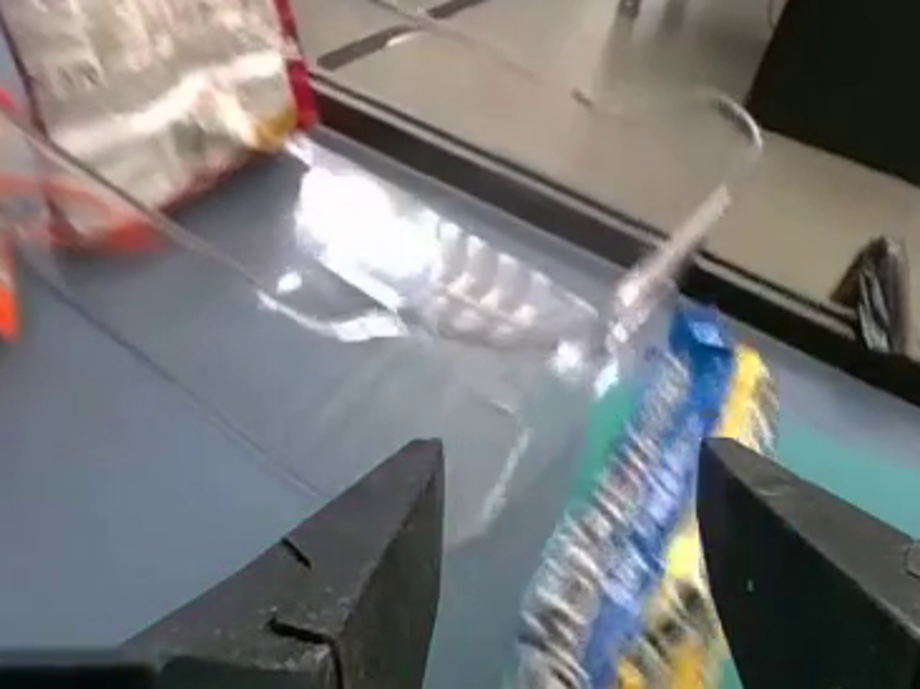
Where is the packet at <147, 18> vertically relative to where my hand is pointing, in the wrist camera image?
6.1 cm up
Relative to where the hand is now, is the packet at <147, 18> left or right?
left
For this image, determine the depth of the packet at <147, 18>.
28.8 cm
